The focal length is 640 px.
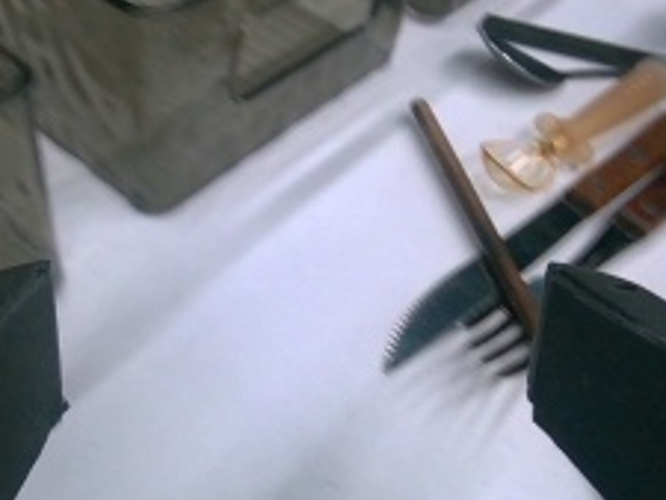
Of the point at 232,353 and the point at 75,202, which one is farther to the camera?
the point at 75,202

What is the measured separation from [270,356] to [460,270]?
0.073 m

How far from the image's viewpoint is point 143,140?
0.194 m

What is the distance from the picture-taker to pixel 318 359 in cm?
19.4

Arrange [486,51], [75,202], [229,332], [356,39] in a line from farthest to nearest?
[486,51]
[356,39]
[75,202]
[229,332]

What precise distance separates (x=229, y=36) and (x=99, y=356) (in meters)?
0.102

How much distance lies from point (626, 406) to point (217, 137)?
6.41 inches

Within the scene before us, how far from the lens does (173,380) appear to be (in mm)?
180

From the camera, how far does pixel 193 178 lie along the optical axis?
22.0 centimetres

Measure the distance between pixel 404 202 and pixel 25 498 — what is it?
6.31 inches

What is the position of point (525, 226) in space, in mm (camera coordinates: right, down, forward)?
(67, -8, 241)

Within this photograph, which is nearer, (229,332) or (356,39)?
(229,332)

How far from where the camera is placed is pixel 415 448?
18.3 centimetres

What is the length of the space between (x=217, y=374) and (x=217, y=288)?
0.031m

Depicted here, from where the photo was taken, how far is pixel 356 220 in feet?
0.768

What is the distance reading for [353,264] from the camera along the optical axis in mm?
220

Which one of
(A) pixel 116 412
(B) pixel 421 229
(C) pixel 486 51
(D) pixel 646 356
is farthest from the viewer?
(C) pixel 486 51

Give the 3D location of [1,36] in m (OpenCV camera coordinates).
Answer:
(-0.115, -0.074, 0.209)

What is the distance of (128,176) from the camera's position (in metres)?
0.208

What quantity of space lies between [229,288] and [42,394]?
119 mm

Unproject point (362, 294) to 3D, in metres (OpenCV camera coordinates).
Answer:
(0.009, 0.015, 0.213)

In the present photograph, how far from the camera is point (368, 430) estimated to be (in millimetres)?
183

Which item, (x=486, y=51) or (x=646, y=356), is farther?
(x=486, y=51)
